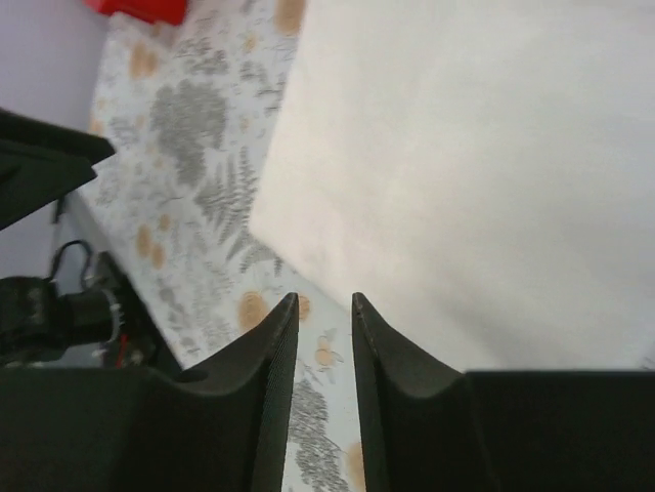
What is the distance between the camera and the point at (x=226, y=49)?
About 0.353 meters.
Between the point at (x=456, y=159) and the point at (x=322, y=22), how far is it?
About 0.147 meters.
I'd like the distance from the camera to the point at (x=474, y=333).
About 0.192 meters.
Depth check: which is nearer the camera, the point at (x=322, y=22) or the point at (x=227, y=246)?
The point at (x=322, y=22).
How far away does the point at (x=456, y=159) sit from the point where this was shot?
About 0.195 meters.
Along the viewing direction, how far away is the point at (x=62, y=47)?
About 0.556 meters.
Let me know the depth of the point at (x=381, y=250).
About 0.226 meters.
So how far is the point at (x=226, y=49) from the point at (x=381, y=250)?
About 0.249 meters.
